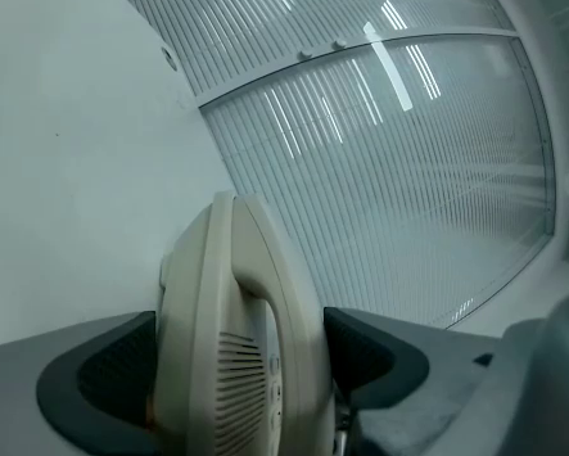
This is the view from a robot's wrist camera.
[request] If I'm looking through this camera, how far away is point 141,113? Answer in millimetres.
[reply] roughly 170 mm
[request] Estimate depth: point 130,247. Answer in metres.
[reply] roughly 0.110 m
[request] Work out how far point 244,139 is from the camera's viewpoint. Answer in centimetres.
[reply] roughly 50.1 cm
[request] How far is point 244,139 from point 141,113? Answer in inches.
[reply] roughly 13.9 in
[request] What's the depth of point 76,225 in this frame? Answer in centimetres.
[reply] roughly 7.1 cm
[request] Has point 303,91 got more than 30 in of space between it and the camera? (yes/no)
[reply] no
